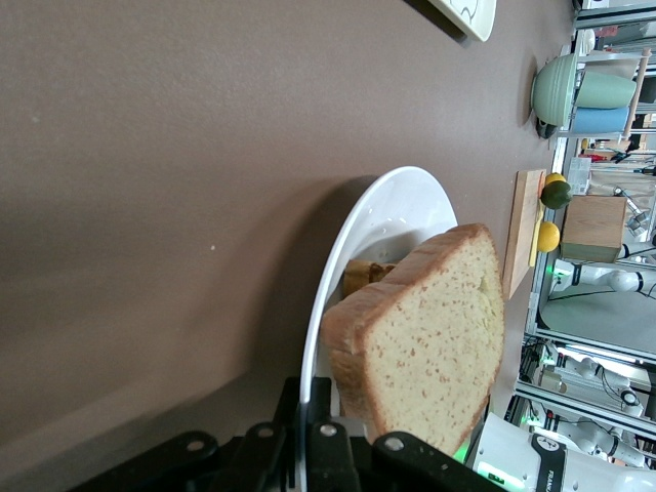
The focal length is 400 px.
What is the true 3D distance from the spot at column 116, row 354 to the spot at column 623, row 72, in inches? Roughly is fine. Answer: I get 46in.
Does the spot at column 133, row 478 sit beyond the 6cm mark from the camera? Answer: yes
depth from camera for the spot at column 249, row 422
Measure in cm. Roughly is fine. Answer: The depth is 17cm.
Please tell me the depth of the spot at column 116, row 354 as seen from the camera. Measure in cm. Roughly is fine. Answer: Depth: 12cm.
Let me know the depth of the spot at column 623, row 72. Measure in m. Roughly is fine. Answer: 0.90m or so.
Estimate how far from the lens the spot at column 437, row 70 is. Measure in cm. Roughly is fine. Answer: 30cm.
